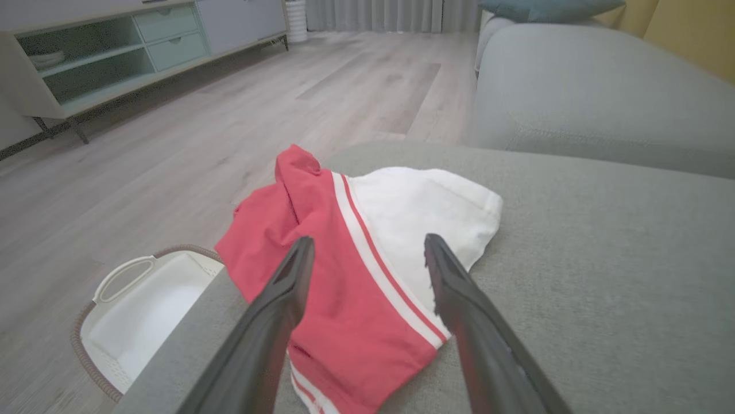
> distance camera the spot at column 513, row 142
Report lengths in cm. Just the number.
50.4
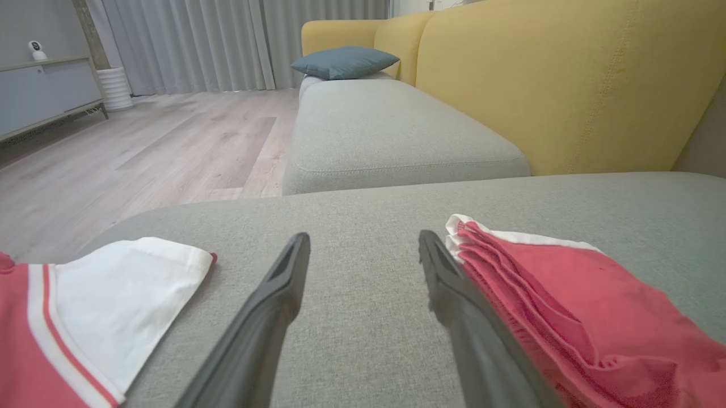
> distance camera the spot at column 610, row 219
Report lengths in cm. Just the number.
31.6
